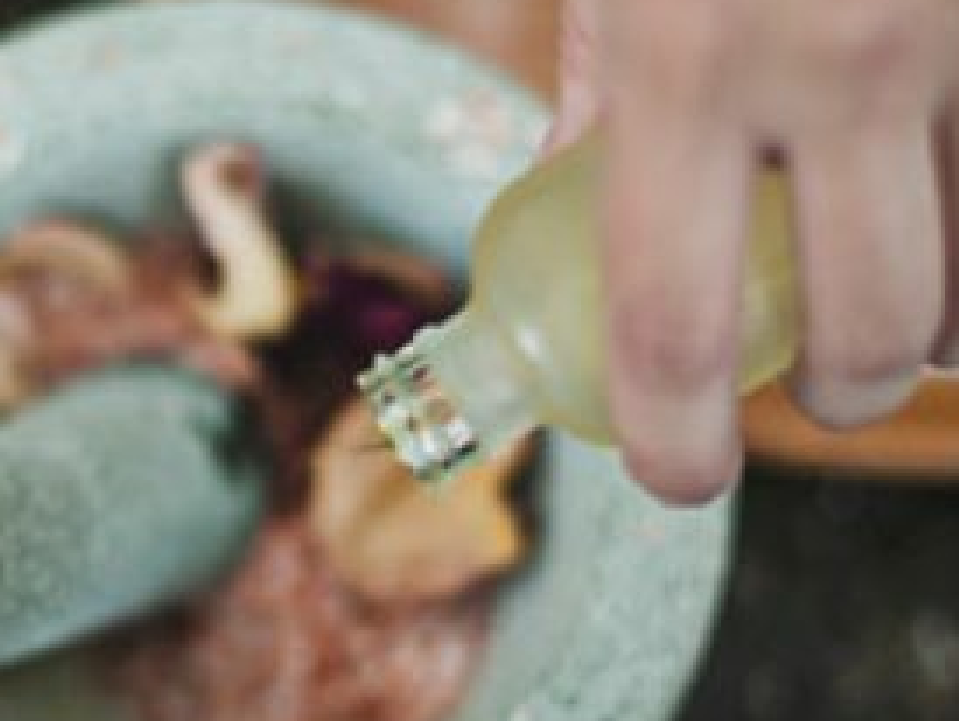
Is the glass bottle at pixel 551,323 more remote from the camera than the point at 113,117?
no
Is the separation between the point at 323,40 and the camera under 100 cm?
yes
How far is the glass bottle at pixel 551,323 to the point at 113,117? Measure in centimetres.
11.9
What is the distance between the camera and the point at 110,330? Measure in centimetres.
57.8
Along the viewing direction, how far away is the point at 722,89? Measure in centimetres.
42.6
